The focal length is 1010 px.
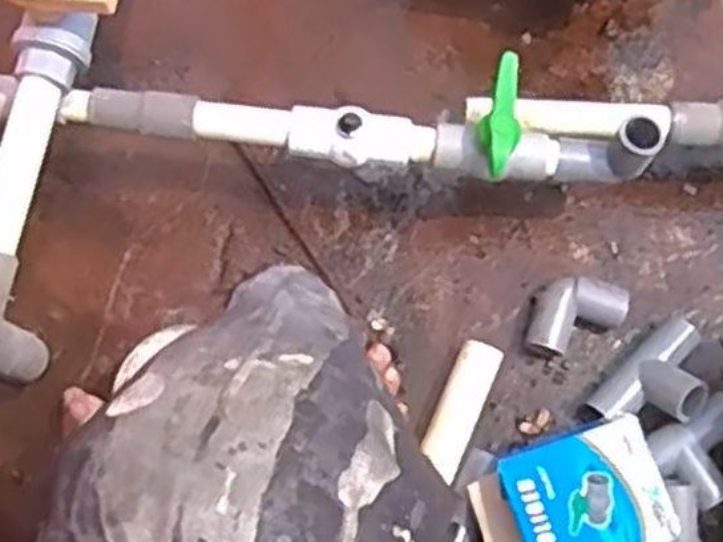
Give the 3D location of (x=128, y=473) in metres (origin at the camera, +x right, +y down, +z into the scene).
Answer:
(-0.064, 0.056, 0.279)

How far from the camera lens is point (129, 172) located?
877 millimetres

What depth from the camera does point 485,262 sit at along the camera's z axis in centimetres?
82.4

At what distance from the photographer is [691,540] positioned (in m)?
0.715

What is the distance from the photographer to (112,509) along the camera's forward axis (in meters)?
0.278

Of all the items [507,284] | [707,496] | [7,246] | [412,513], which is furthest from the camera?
[507,284]

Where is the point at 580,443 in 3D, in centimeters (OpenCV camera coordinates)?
(15.1, 11.9, 69.5)

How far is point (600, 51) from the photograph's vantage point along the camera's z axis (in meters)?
0.883

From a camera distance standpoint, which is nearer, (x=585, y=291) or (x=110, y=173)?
(x=585, y=291)

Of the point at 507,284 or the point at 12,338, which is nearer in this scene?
the point at 12,338

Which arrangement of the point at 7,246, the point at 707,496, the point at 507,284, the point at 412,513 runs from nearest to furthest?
the point at 412,513 < the point at 7,246 < the point at 707,496 < the point at 507,284

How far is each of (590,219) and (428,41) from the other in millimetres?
216

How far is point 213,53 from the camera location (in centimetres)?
90.4

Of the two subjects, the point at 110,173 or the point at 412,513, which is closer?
the point at 412,513

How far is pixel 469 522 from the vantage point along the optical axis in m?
0.734

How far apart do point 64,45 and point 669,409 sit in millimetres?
497

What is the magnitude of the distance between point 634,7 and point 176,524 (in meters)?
0.751

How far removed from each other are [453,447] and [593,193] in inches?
9.75

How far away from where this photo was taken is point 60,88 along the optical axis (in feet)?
2.228

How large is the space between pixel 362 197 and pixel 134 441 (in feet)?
1.877

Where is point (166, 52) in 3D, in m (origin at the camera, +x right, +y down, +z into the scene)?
(-0.171, -0.192, 0.898)

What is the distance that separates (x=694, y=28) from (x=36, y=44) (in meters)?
0.553

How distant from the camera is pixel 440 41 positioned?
0.894 metres
